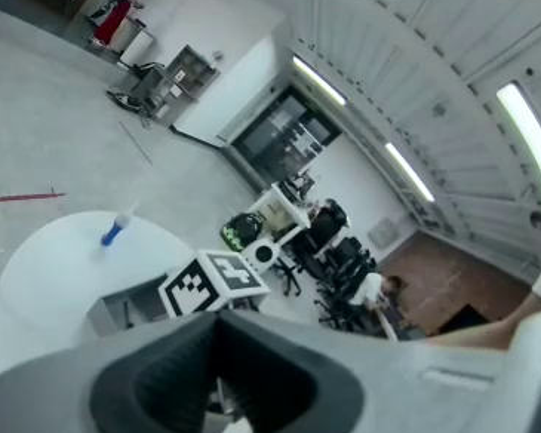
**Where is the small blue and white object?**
It is on the white round table.

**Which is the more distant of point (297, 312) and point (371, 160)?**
point (371, 160)

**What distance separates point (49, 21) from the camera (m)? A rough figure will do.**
1.4 meters

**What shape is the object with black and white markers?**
Cube-shaped

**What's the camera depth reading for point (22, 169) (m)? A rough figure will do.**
0.8 meters

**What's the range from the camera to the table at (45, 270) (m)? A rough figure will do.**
0.2 meters

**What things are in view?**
Table, blue and white object, marker cube, chairs, backpack, person, ceiling lights

